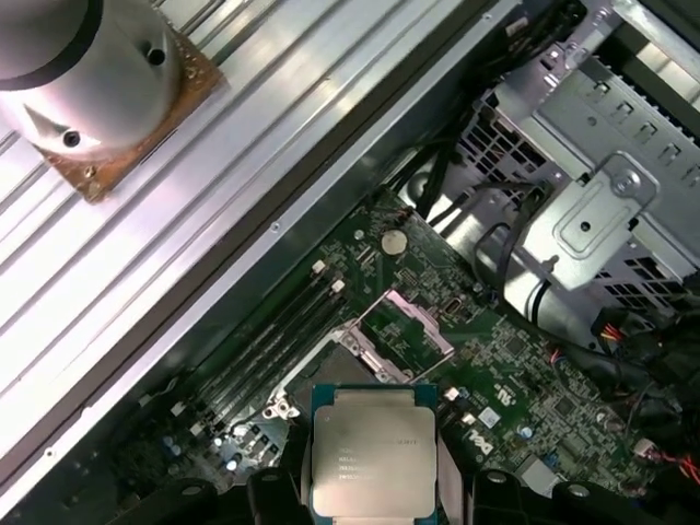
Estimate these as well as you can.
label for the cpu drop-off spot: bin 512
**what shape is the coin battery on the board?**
round, like a disc

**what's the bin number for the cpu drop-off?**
The cpu goes to bin 512.

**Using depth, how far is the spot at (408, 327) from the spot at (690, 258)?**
184 millimeters

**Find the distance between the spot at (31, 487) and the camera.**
183 millimeters

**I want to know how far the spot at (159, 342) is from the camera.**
187 millimeters

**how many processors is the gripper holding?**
just one

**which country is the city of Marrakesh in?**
Morocco

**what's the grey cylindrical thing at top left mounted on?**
a brownish square plate

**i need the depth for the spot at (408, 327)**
334 millimeters

